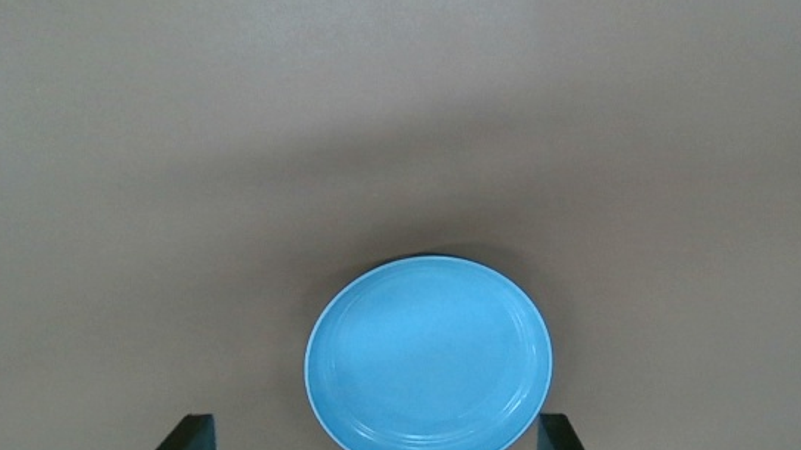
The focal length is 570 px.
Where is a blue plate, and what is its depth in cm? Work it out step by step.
Position in the image: (430, 360)
Endpoints: (306, 365), (550, 365)
Span in pixels = 550 - 306 = 244 px
Physical span ≈ 19.6 cm
Distance = focal length · physical span / span in pixels = 570 · 19.6 / 244 = 45.8 cm
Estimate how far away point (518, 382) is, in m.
0.476
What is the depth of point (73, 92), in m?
0.404
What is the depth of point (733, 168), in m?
0.446
